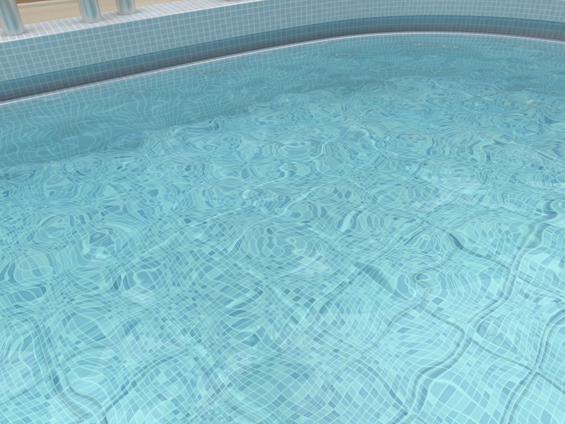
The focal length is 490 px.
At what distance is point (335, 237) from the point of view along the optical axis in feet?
5.32

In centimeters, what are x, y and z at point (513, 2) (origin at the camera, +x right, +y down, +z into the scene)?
(155, -140, 327)

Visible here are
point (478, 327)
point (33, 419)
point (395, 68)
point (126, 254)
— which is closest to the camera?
point (33, 419)

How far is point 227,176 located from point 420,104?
3.75ft

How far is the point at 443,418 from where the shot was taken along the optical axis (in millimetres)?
1067

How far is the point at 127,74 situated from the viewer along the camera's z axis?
10.3 ft

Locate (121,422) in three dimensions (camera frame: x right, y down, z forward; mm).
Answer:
(-362, 471, 1098)

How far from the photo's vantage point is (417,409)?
42.8 inches

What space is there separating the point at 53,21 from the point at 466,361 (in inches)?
118

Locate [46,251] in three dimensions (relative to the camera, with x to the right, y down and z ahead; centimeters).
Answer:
(-79, 13, 163)

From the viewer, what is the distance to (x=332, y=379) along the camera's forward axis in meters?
1.16

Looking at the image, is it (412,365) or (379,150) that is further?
(379,150)

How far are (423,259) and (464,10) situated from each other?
8.57 ft

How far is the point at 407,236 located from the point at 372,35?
95.9 inches

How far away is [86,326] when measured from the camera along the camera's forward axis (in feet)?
4.41

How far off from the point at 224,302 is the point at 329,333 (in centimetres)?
32

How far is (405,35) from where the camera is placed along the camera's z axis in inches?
141

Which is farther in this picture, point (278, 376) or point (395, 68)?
point (395, 68)

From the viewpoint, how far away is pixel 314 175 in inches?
77.1

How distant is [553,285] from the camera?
138 cm

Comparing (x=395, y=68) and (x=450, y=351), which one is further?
(x=395, y=68)

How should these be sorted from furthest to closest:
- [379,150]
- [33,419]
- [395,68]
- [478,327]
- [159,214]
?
[395,68] → [379,150] → [159,214] → [478,327] → [33,419]

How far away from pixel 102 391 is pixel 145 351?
139mm
